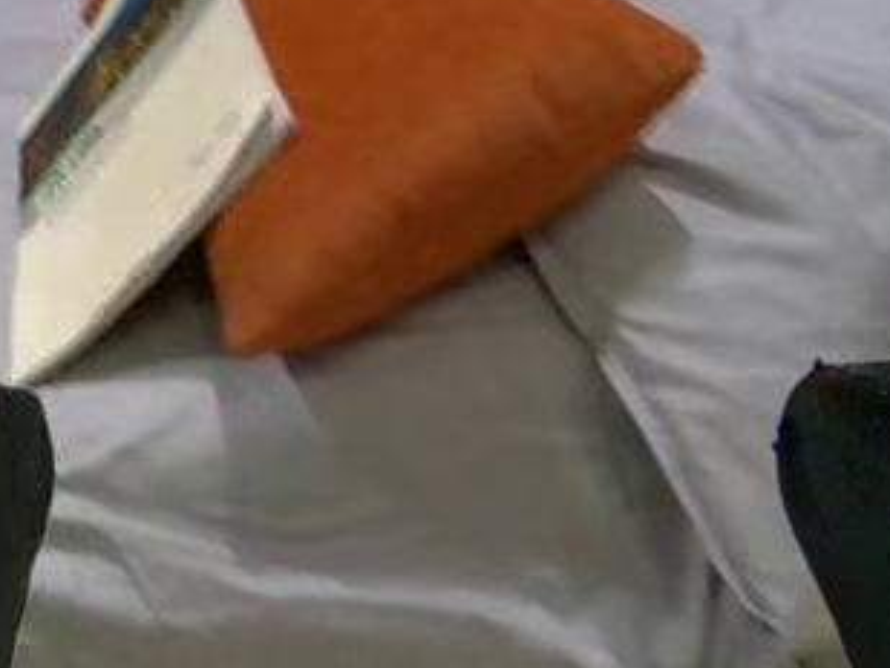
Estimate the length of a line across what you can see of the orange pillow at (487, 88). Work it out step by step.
Physical span ≈ 17.4 cm
Opposite edges: (285, 97), (685, 81)
Span in pixels = sqrt((685 - 285)^2 + (97 - 81)^2) = 400 px
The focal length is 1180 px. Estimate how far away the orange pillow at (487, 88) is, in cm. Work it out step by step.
Distance = focal length * physical span / span in pixels = 1180 * 17.4 / 400 = 51.3 cm
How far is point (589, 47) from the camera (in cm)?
48.7
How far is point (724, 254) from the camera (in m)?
0.522
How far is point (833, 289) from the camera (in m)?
0.523
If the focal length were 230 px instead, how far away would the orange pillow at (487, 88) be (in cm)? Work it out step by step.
Distance = focal length * physical span / span in pixels = 230 * 17.4 / 400 = 10.0 cm
